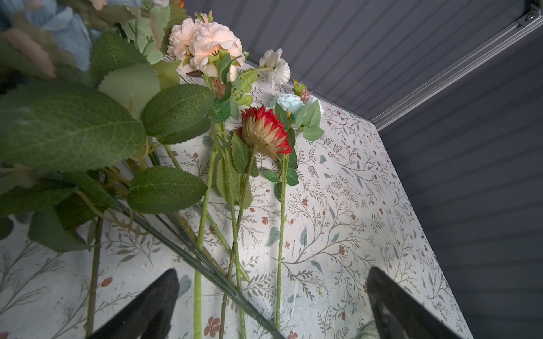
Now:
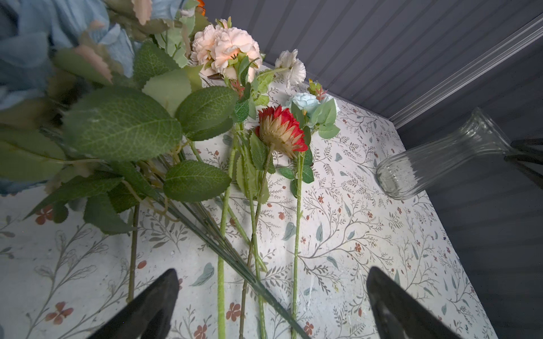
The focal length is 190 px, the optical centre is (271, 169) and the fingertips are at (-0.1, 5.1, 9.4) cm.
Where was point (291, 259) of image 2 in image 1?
[275, 266]
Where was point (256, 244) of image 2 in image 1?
[237, 252]
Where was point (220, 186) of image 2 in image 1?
[194, 195]
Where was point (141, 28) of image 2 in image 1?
[100, 15]
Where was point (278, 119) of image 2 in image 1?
[261, 120]
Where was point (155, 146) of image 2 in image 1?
[109, 153]
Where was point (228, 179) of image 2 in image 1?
[204, 187]
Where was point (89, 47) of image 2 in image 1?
[23, 32]
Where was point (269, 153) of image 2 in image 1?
[253, 155]
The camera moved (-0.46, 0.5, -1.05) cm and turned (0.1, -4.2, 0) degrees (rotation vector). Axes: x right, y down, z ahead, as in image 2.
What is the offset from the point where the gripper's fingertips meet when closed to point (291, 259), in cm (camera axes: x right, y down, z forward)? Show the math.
In image 1: (275, 266)
Lens distortion: small
With the camera's turn undone = (275, 266) rotated by (-0.1, 4.2, 0) degrees = (289, 267)
Parallax in y = 267 - 259 = 8 px, too small to triangulate
Depth by eye ≈ 27.3 cm
Right of the camera ≈ 2.8 cm
Down from the camera ≈ 12.1 cm
Offset = (right, down, depth) - fingertips = (2.8, 12.1, 27.3) - (-0.1, 5.1, 9.4) = (2.9, 7.0, 17.9) cm
Is that point where the fingertips would close? no
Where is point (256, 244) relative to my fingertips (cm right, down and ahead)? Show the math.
In image 1: (237, 252)
Lens distortion: small
With the camera's turn undone = (237, 252) rotated by (-0.1, 4.2, 0) degrees = (251, 252)
Parallax in y = 252 - 244 = 8 px, too small to triangulate
Depth by eye ≈ 23.3 cm
Right of the camera ≈ -1.9 cm
Down from the camera ≈ 8.6 cm
Offset = (right, down, depth) - fingertips = (-1.9, 8.6, 23.3) - (-0.1, 5.1, 9.4) = (-1.8, 3.5, 13.9) cm
Is that point where the fingertips would close? no
